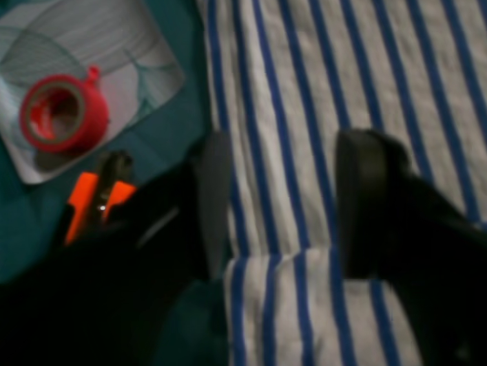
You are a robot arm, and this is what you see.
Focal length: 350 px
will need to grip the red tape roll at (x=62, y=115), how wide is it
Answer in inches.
Probably around 2.0 in.
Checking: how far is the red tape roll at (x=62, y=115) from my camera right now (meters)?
Around 0.221 m.
